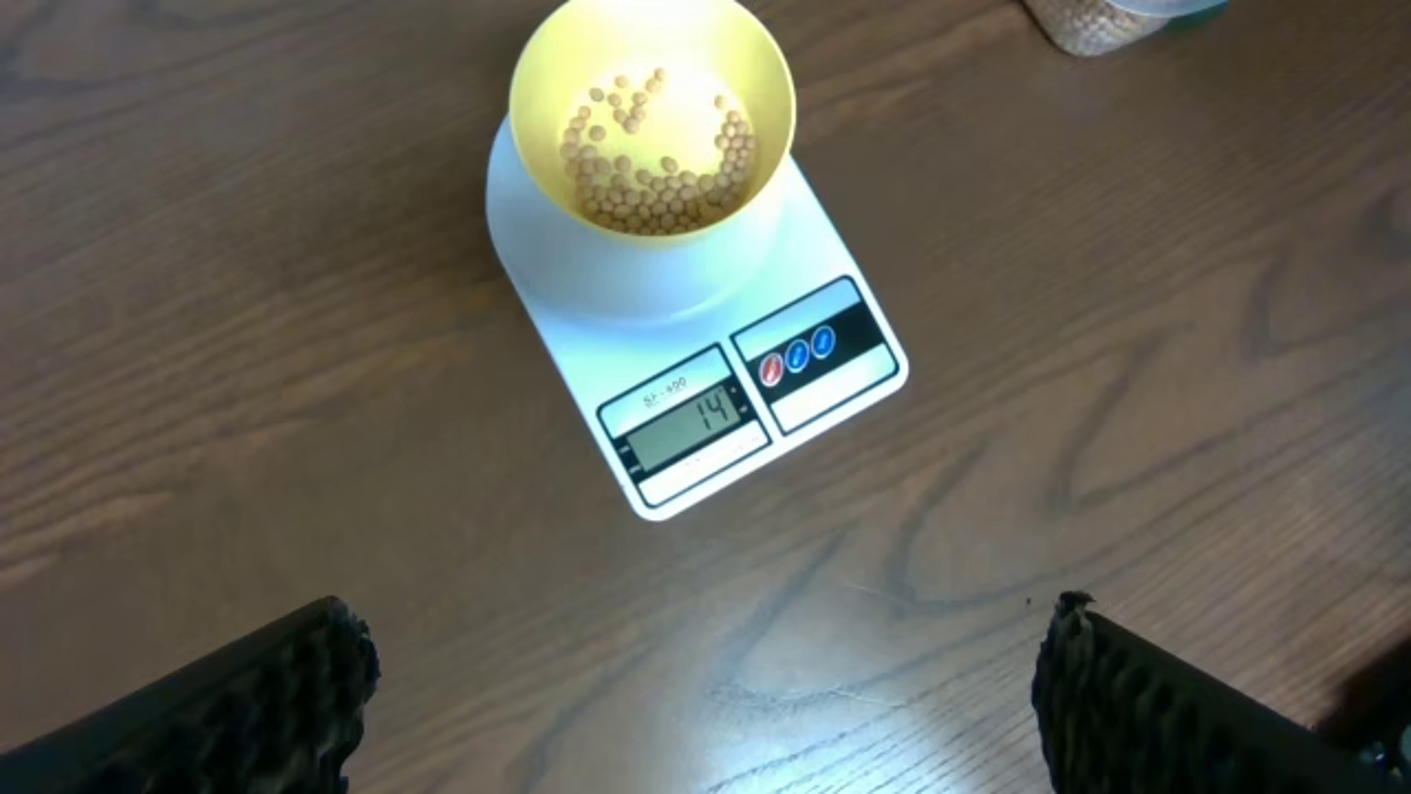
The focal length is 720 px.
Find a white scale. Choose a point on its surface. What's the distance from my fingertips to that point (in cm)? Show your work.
Where the fingertips would meet: pixel (704, 651), depth ≈ 9.5 cm
White scale: pixel (717, 365), depth ≈ 34.4 cm
Forward = object depth − fingertip depth = 34.4 − 9.5 = 24.9 cm
Right of the fingertips ≈ 0.4 cm
Down from the fingertips ≈ -5.0 cm
Distance = √(forward² + right² + down²) = √(24.9² + 0.4² + (-5.0)²) = 25.4 cm
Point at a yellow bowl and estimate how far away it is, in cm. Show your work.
Position in the image: (600, 40)
Opposite edges: (510, 123), (794, 123)
Size in pixels = 794 − 510 = 284 px
Physical size ≈ 11.8 cm
Depth = focal length × physical size / size in pixels = 720 × 11.8 / 284 = 29.9 cm
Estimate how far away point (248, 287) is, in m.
0.364
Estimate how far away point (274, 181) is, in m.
0.374
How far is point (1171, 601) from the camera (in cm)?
35.1
